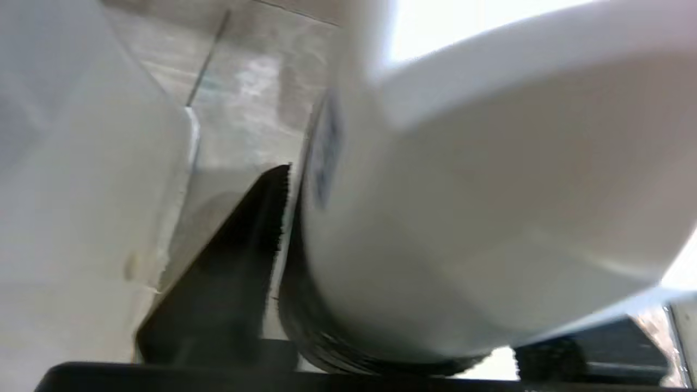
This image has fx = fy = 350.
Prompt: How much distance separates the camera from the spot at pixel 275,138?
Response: 290 millimeters

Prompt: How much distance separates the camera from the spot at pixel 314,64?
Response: 335 millimeters

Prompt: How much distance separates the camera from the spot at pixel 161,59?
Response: 295 millimeters

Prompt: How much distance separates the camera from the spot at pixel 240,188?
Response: 263 millimeters

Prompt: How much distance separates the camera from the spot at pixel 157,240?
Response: 226 millimeters

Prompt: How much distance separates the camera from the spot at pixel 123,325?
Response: 198 millimeters

